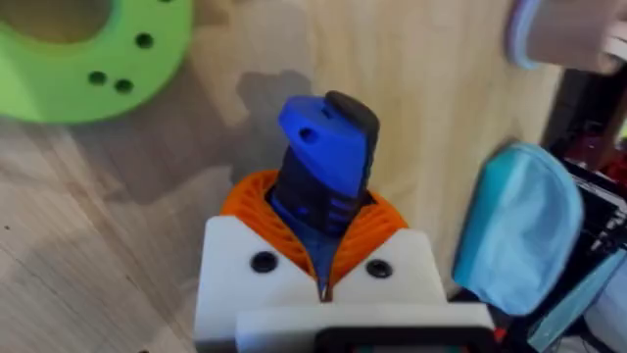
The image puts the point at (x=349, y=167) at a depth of 15 cm.
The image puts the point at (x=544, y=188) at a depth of 36 cm.
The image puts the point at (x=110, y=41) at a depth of 12 cm.
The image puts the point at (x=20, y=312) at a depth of 17 cm.
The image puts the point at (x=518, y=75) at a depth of 34 cm.
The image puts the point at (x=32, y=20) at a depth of 12 cm.
